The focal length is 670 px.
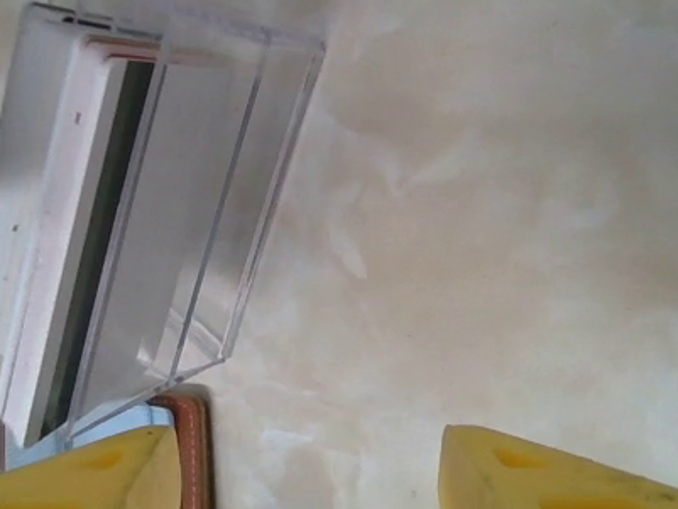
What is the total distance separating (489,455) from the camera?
0.08m

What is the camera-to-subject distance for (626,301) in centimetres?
13.4

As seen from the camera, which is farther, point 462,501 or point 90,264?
point 90,264

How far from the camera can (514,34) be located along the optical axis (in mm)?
147

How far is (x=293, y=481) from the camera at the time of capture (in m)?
0.20

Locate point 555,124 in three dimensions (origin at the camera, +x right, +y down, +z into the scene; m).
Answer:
(0.046, -0.028, 0.142)

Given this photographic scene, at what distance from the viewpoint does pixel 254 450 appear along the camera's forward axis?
206 millimetres

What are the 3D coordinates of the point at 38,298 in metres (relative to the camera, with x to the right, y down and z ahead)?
(-0.061, 0.009, 0.133)

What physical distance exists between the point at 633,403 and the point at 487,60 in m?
0.08

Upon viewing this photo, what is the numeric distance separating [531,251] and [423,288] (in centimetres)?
3.0

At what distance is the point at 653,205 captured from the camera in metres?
0.13

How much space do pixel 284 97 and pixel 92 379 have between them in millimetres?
96

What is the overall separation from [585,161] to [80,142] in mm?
101

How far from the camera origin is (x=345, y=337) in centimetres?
18.1

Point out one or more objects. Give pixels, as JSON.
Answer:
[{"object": "box", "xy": [163, 217]}]

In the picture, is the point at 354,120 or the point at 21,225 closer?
the point at 21,225

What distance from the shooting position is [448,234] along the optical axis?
16.0 cm

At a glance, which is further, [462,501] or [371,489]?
[371,489]
